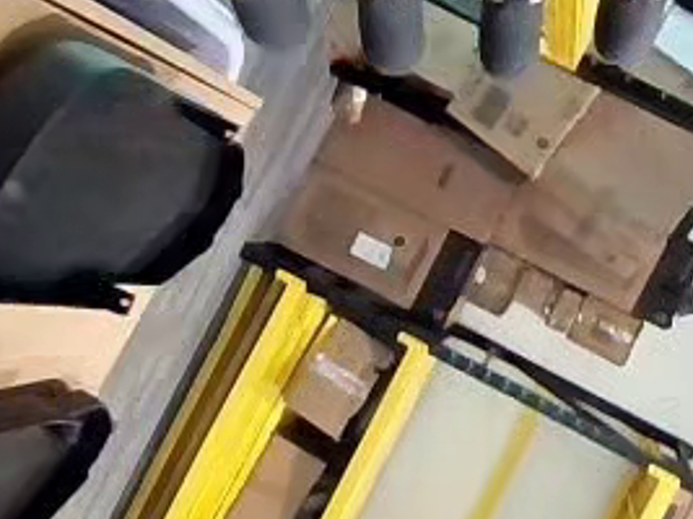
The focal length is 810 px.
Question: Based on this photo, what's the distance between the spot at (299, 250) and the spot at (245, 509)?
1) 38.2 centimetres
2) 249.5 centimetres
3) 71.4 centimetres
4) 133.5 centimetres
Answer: 3)

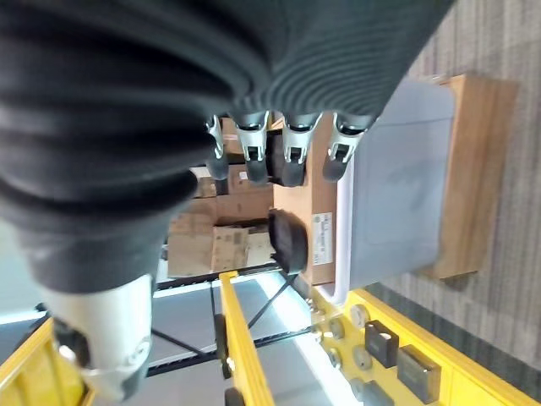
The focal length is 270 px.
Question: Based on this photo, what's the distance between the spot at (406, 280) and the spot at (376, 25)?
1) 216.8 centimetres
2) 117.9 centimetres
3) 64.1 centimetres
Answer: 2)

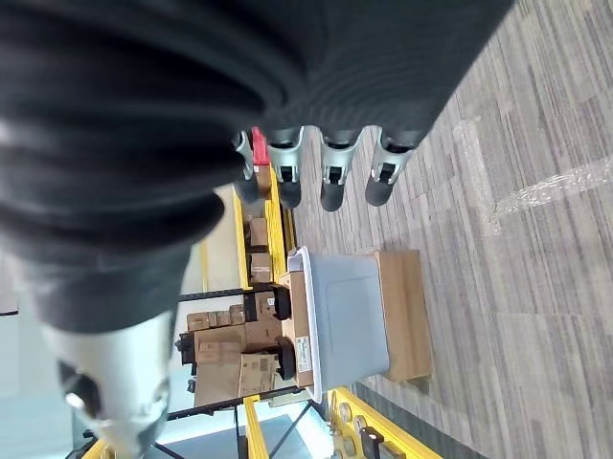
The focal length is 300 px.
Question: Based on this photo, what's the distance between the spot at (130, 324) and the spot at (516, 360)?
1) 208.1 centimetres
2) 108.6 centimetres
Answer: 2)

